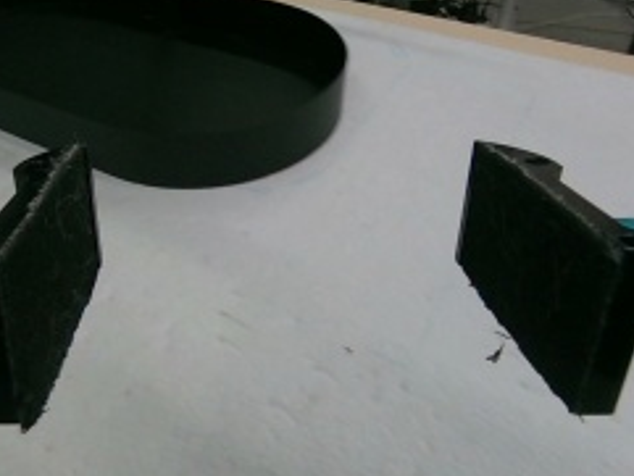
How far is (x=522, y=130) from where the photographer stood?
0.30 m

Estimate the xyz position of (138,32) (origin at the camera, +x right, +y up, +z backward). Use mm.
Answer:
(-121, 139, -368)

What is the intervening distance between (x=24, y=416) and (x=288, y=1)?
17.31 inches

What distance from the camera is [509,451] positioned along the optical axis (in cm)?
17.7

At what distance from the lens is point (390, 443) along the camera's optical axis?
175 mm

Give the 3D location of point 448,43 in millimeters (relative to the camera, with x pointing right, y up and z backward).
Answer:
(83, 125, -375)

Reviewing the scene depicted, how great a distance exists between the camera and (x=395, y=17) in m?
0.44

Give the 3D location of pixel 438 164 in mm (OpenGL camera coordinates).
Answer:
(56, 35, -278)

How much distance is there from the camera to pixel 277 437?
0.565 feet

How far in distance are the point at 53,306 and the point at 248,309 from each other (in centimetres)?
12.6

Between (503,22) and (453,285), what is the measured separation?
1708 mm

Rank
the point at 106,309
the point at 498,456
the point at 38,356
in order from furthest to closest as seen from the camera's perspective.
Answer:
the point at 106,309 > the point at 498,456 > the point at 38,356

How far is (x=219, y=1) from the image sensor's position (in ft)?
1.16

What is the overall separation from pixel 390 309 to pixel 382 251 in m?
0.03

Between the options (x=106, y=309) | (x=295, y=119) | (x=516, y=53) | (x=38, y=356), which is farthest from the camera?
(x=516, y=53)

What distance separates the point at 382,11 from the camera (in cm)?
45.7

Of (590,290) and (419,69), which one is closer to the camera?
(590,290)

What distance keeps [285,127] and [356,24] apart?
0.18m

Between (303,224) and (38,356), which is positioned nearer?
(38,356)

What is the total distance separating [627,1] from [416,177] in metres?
0.79

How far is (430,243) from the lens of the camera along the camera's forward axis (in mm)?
239

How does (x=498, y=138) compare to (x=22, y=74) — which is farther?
(x=22, y=74)

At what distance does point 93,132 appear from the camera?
0.24m
